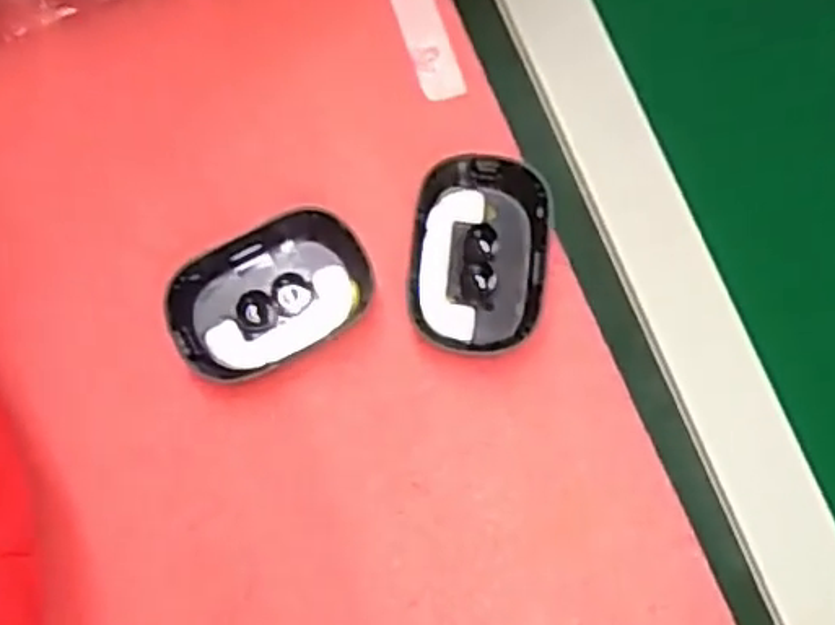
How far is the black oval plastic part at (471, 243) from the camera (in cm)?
40.3
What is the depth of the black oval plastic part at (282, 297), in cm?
39.8
